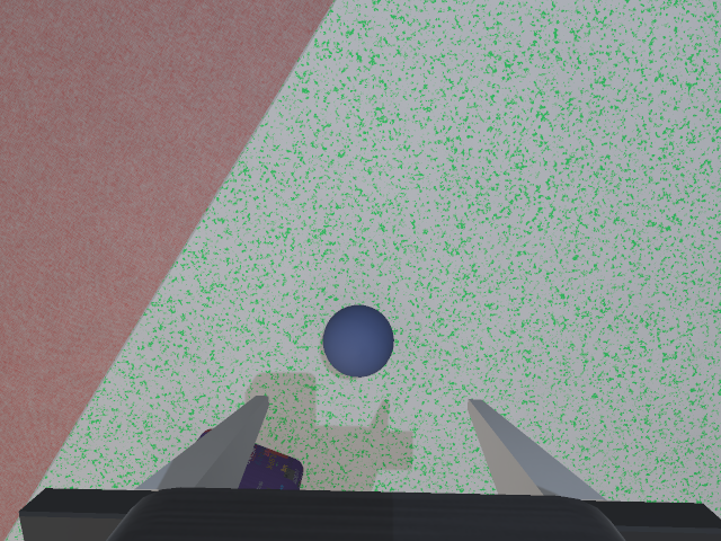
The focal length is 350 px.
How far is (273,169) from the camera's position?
219 mm

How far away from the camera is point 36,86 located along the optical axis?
958 mm

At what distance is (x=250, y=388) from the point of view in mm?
237

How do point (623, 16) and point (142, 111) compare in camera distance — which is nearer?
point (623, 16)

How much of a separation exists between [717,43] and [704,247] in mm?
124

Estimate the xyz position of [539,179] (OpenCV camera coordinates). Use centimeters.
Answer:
(11.3, -5.7, 22.1)

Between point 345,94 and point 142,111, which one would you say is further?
point 142,111

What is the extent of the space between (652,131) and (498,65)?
0.105m

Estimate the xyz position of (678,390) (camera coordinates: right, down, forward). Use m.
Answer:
(0.217, 0.082, 0.239)

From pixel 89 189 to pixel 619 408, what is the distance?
1253 millimetres

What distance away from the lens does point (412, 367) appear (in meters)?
0.236

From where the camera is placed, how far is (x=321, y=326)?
232mm

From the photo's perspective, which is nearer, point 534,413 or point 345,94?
point 345,94

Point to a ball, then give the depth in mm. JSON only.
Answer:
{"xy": [358, 340], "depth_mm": 190}

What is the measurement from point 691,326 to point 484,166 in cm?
17.6

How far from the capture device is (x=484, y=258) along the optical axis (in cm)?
22.7

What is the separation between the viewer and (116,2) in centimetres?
93.4

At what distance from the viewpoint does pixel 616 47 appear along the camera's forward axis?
0.212 metres
